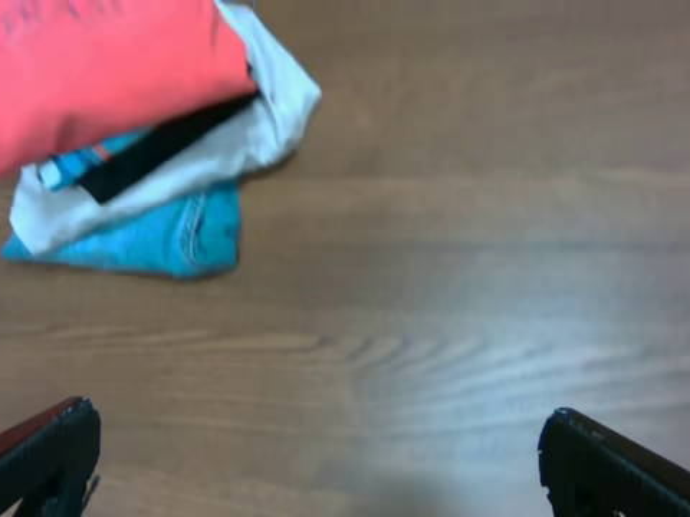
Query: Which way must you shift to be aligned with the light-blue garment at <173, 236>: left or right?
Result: For the light-blue garment at <173, 236>, it's left.
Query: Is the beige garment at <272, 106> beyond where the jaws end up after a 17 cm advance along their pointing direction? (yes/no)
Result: Yes
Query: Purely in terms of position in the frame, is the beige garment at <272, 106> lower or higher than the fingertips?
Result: In the frame, the beige garment at <272, 106> appears higher than the fingertips.
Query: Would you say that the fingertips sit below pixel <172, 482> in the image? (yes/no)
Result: No.
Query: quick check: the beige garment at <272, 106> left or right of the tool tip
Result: Hmm, left.
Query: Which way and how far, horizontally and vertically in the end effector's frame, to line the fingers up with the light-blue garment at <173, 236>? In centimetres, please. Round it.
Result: Go 14 cm left and 10 cm down.
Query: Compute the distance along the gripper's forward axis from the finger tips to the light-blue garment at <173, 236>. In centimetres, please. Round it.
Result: The light-blue garment at <173, 236>: 33 cm.
